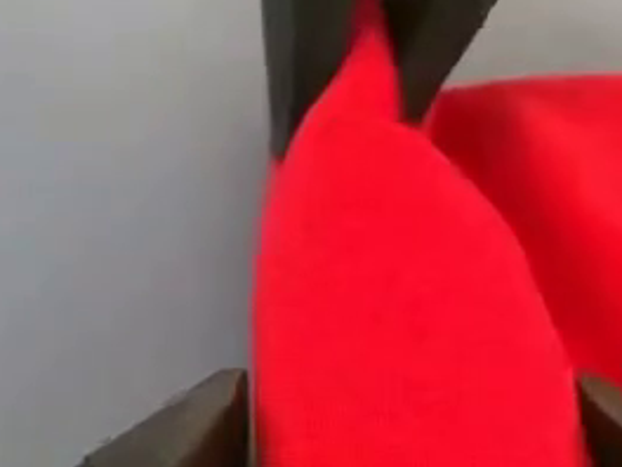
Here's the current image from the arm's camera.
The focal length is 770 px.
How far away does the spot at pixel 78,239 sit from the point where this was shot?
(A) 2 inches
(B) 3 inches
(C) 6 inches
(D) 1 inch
C

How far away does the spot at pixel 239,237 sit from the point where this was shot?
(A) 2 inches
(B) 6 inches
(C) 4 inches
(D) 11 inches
B

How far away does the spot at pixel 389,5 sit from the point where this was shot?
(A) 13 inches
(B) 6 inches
B

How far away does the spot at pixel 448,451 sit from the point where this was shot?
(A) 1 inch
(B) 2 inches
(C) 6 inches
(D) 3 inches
D

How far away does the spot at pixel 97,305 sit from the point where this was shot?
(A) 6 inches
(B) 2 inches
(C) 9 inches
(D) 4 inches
A

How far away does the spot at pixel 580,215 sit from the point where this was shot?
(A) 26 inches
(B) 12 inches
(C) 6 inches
C

